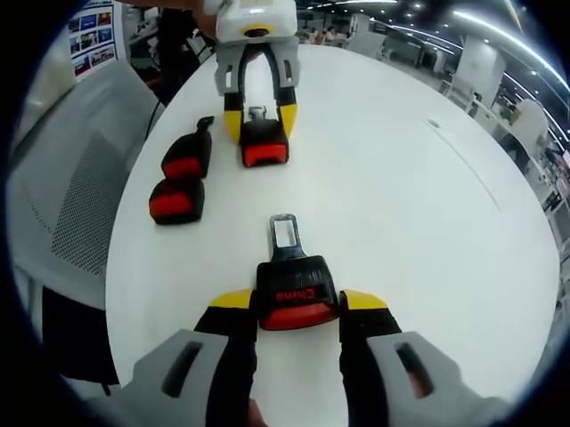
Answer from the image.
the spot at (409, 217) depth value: 19 centimetres
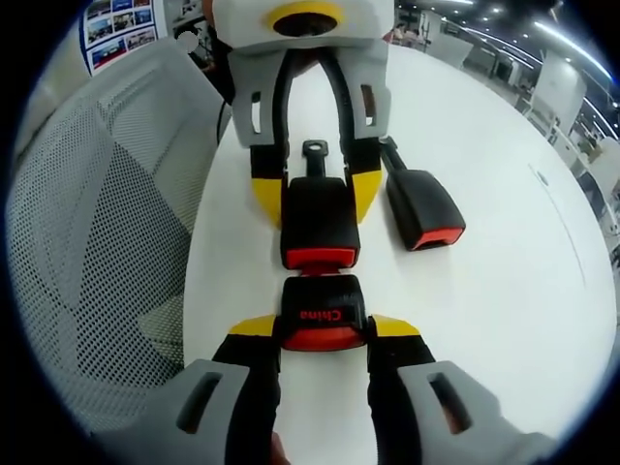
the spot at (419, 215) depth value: 14 centimetres
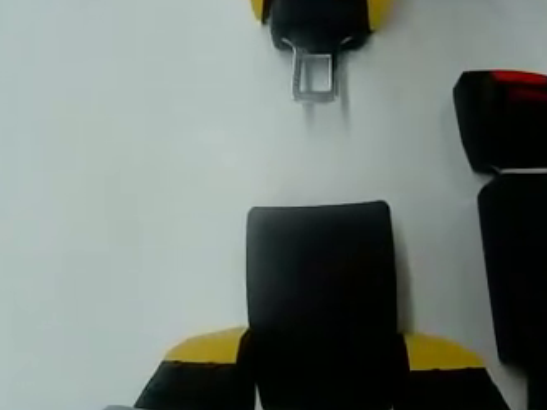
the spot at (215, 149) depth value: 17 centimetres
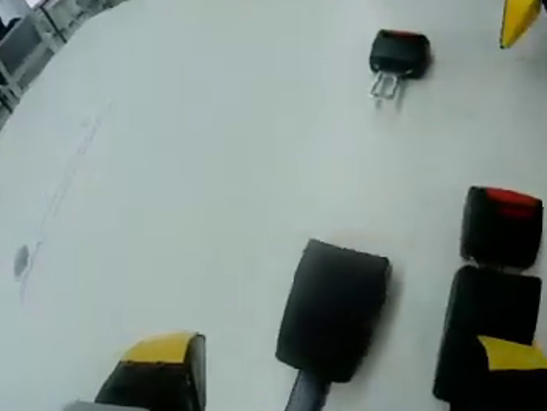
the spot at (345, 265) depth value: 18 centimetres
